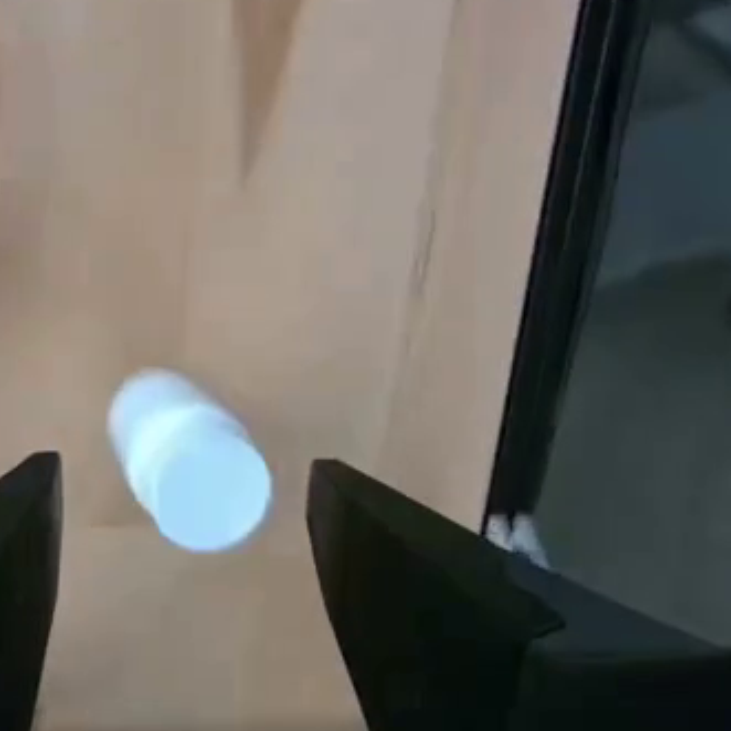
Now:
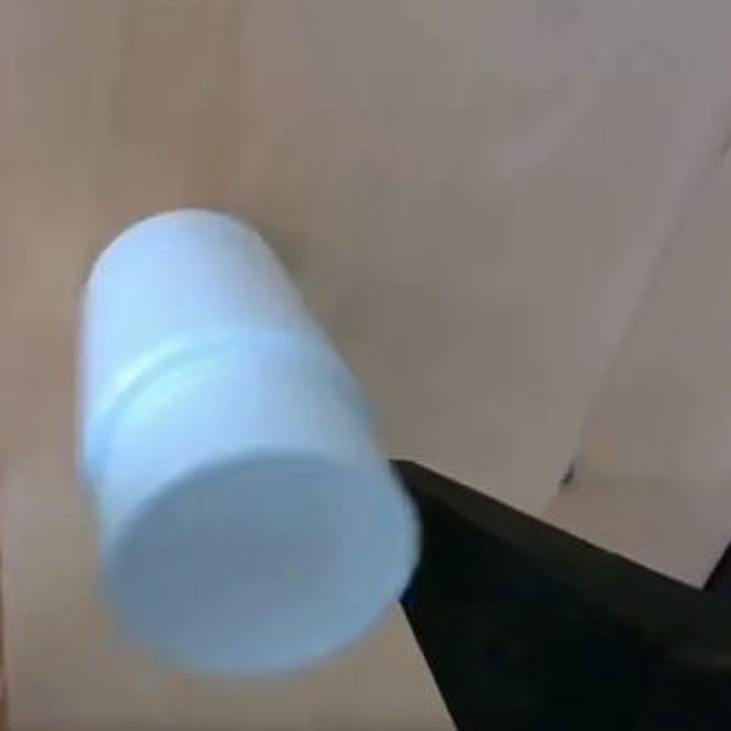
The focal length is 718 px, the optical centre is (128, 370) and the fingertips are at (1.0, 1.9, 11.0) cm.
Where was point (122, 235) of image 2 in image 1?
[127, 386]
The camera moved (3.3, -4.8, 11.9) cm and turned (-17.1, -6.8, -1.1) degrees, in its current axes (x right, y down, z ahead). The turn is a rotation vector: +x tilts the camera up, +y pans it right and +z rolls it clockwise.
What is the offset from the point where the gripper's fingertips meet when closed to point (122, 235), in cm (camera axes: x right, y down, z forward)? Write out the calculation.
Match in image 1: (127, 386)
Lens distortion: small
Without the rotation = (127, 386) rotated by (17.1, 6.8, 1.1) degrees = (217, 166)
Disparity in x = 217 - 122 = 95 px
Pixels from centre = 217 - 128 = 89 px
Depth = (focal length * move right - pixels from centre * move ahead) / disparity = (718 * 3.3 - 89 * 11.9) / 95 = (2369.4 - 1059.1) / 95 = 1310.3 / 95 = 13.8 cm
Right of the camera = (x - centre x) * depth / focal length = (122 - 128) * 13.8 / 718 = -0.1 cm
Down from the camera = (y - centre y) * depth / focal length = (235 - 370) * 13.8 / 718 = -2.6 cm
From the fingertips = (right, down, depth) - fingertips = (-0.1, -2.6, 13.8) - (1.0, 1.9, 11.0) = (-1.1, -4.5, 2.8) cm
Between the fingers? no
